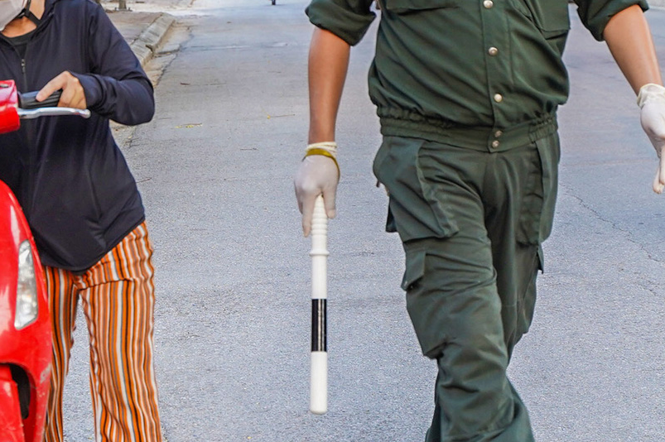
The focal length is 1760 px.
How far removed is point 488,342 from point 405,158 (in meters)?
0.46

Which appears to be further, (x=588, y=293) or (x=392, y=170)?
(x=588, y=293)

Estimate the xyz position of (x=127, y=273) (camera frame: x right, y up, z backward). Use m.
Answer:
(-0.48, -0.12, -4.13)

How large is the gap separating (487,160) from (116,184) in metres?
0.87

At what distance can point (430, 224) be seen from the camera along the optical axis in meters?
3.91

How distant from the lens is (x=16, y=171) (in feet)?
13.5

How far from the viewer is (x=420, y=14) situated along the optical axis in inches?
158

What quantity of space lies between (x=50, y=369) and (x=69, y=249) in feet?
1.08

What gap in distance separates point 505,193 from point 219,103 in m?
13.7

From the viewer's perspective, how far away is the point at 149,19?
3692 cm

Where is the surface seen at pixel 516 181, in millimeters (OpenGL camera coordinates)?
(420, 90, -4025)

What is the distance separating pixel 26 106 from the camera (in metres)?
3.76

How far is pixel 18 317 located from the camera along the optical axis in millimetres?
3536

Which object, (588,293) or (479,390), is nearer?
(479,390)

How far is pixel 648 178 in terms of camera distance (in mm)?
11325

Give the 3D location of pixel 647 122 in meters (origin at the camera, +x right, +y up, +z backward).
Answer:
(0.73, 0.23, -4.07)

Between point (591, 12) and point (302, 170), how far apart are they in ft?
2.57

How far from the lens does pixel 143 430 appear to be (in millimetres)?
4128

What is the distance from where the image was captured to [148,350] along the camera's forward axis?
4.20 m

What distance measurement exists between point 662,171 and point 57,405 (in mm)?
1568
